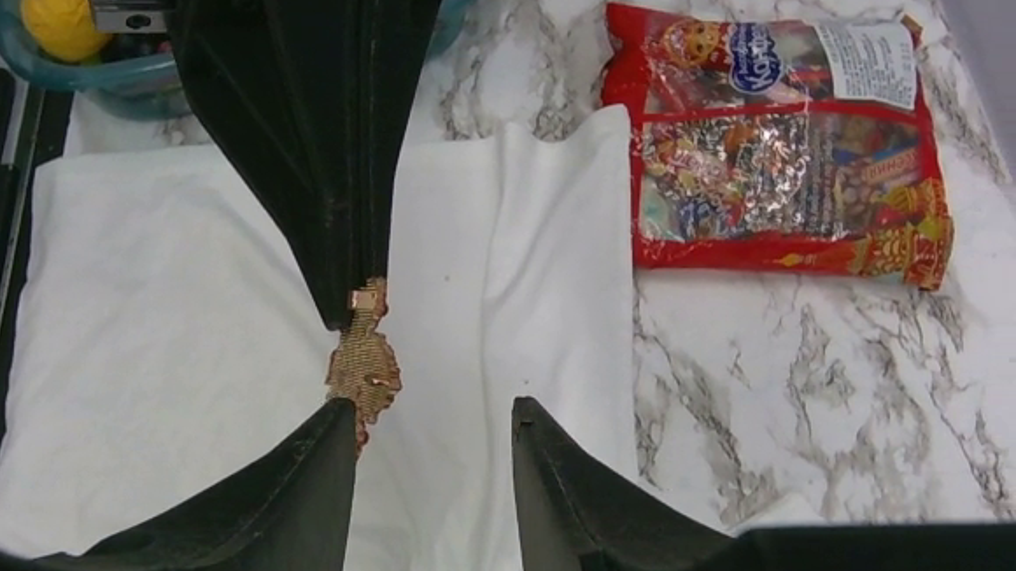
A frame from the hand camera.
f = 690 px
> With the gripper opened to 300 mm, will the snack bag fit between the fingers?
yes
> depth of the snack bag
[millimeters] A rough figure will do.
448 mm
